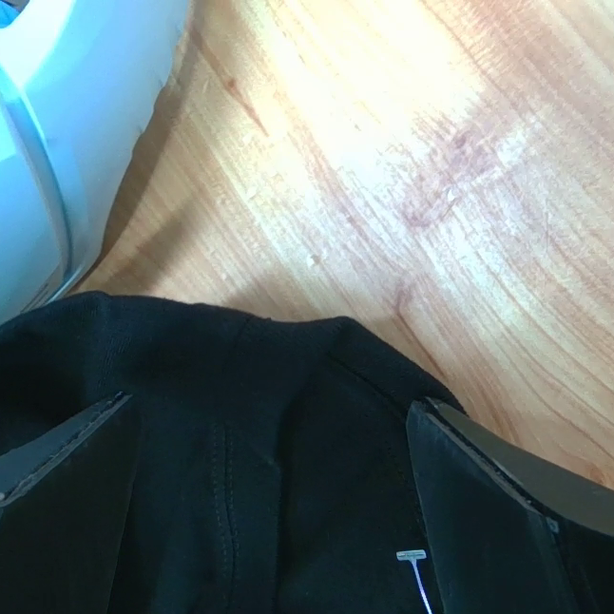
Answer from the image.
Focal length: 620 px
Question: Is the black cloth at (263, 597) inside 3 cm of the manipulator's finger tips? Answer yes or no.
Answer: No.

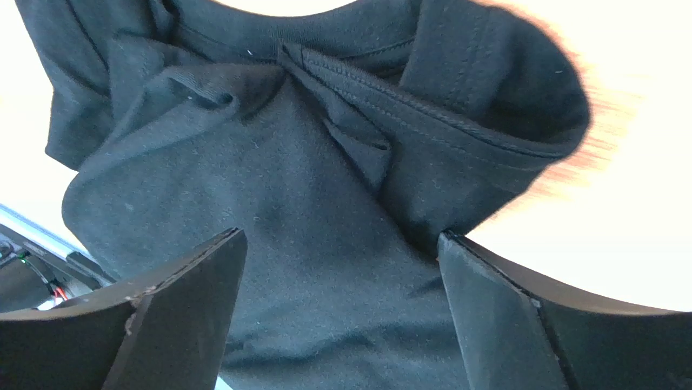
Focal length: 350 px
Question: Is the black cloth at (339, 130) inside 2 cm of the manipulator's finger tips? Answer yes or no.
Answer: No.

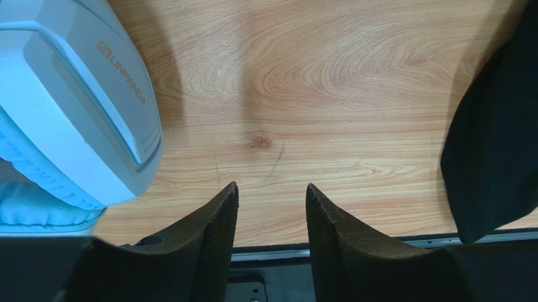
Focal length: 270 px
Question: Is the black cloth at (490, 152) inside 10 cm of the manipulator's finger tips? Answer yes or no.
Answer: No.

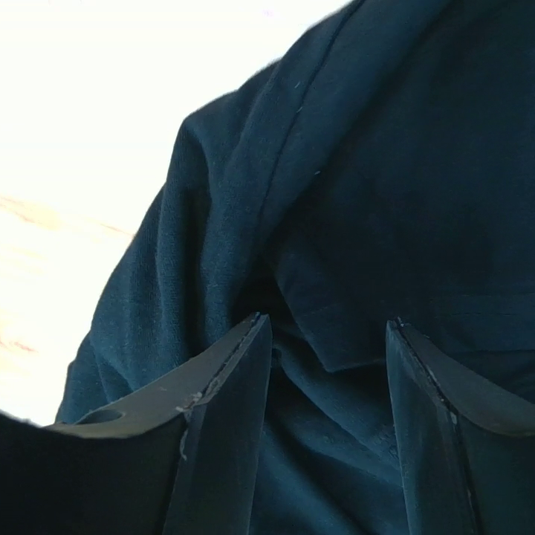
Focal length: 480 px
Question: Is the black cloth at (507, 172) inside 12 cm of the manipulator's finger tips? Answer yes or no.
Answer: Yes.

